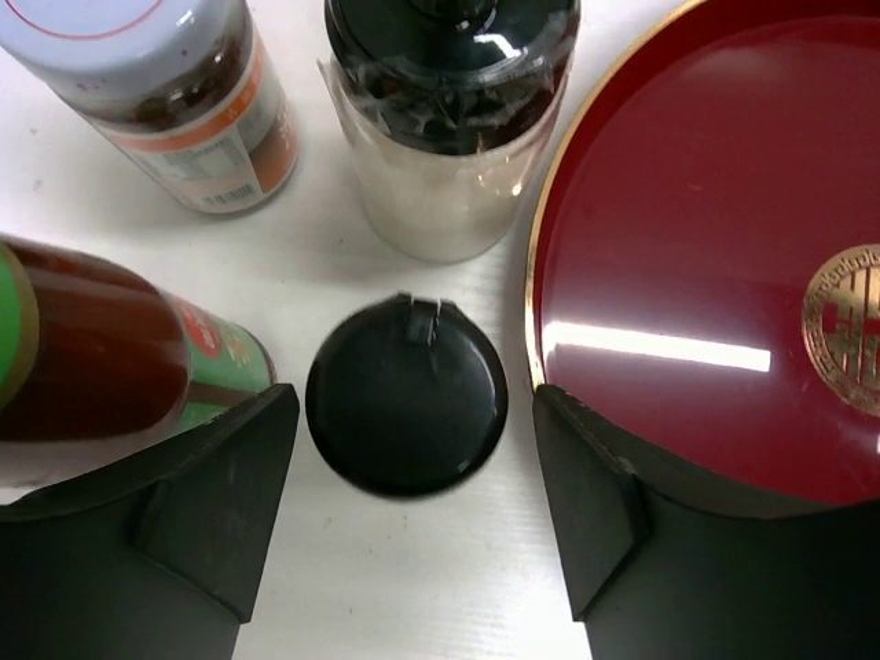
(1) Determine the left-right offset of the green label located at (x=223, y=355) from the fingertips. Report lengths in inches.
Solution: Something like 2.2 in to the left.
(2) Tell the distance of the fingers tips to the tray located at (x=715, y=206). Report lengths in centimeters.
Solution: My estimate: 16.0 cm.
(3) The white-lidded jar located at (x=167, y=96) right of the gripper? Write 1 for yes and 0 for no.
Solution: 0
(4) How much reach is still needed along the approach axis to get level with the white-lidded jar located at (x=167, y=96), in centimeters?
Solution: That'd be 6.0 cm.
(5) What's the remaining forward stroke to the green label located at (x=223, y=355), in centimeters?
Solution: That'd be 1.2 cm.
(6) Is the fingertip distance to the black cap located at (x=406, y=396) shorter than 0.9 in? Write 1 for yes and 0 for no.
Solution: 0
